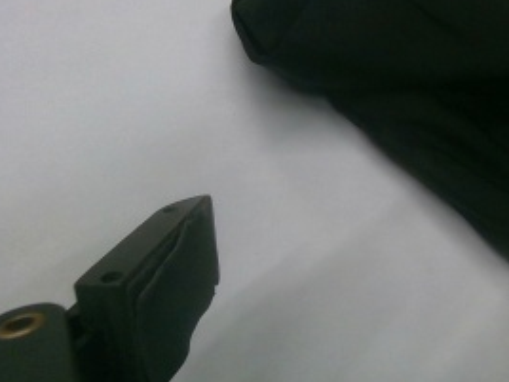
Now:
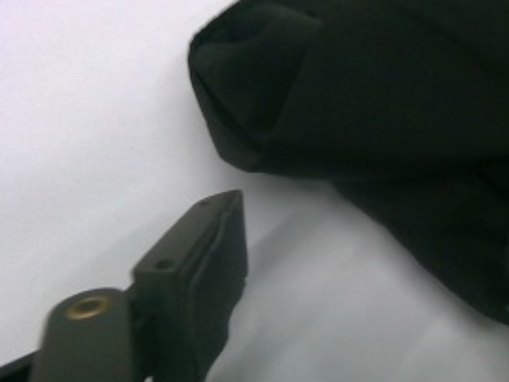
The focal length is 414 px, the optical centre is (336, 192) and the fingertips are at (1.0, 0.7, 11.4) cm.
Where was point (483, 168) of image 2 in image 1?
[438, 88]
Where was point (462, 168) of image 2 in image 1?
[423, 85]
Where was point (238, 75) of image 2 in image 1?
[268, 14]
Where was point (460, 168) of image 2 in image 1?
[422, 85]
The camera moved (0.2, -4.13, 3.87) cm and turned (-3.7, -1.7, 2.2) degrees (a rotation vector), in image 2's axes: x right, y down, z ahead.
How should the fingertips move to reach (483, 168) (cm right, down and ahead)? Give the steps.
Same point in image 1: (438, 88)
Lens distortion: small
Without the rotation = (438, 88) rotated by (3.7, 1.7, -2.2) degrees = (448, 54)
Shift in y = 54 - 168 = -114 px
Pixels from centre = 54 - 192 = -138 px
Depth = (focal length * move down - pixels from centre * move ahead) / shift = (414 * (-4.13) - (-138) * 3.87) / (-114) = (-1709.82 - (-534.06)) / (-114) = -1175.76 / (-114) = 10.3 cm
Right of the camera = (x - centre x) * depth / focal length = (483 - 336) * 10.3 / 414 = 3.7 cm
Down from the camera = (y - centre y) * depth / focal length = (168 - 192) * 10.3 / 414 = -0.6 cm
From the fingertips = (right, down, depth) - fingertips = (3.7, -0.6, 10.3) - (1.0, 0.7, 11.4) = (2.7, -1.3, -1.1) cm
Would closing now pinch that exact spot? maybe
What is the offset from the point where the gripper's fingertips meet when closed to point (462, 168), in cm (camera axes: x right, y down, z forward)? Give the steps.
Same point in image 1: (423, 85)
Lens distortion: small
Without the rotation = (423, 85) rotated by (3.7, 1.7, -2.2) degrees = (433, 52)
Shift in y = 52 - 168 = -116 px
Pixels from centre = 52 - 192 = -140 px
Depth = (focal length * move down - pixels from centre * move ahead) / shift = (414 * (-4.13) - (-140) * 3.87) / (-116) = (-1709.82 - (-541.8)) / (-116) = -1168.02 / (-116) = 10.1 cm
Right of the camera = (x - centre x) * depth / focal length = (462 - 336) * 10.1 / 414 = 3.1 cm
Down from the camera = (y - centre y) * depth / focal length = (168 - 192) * 10.1 / 414 = -0.6 cm
From the fingertips = (right, down, depth) - fingertips = (3.1, -0.6, 10.1) - (1.0, 0.7, 11.4) = (2.1, -1.3, -1.3) cm
Would closing now pinch that exact spot? maybe
